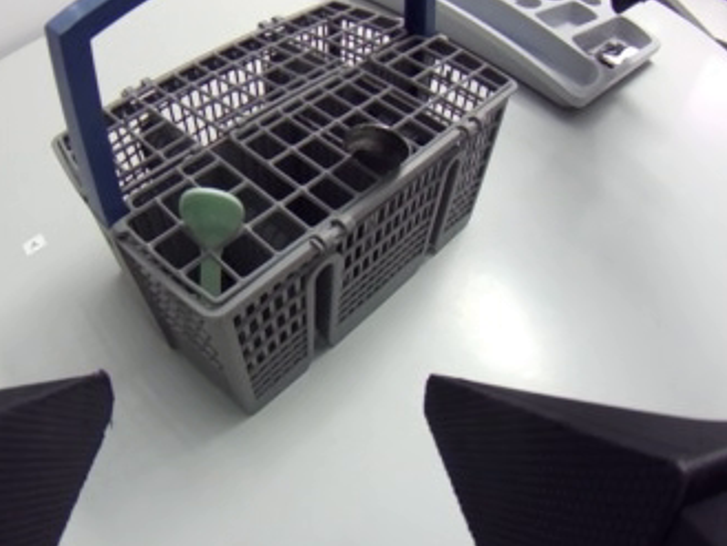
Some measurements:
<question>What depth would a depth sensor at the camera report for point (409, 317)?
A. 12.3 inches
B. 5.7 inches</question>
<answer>A. 12.3 inches</answer>
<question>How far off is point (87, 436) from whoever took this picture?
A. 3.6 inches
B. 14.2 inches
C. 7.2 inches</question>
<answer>A. 3.6 inches</answer>
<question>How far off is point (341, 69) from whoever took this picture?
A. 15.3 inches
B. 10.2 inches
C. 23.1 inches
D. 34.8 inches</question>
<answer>B. 10.2 inches</answer>
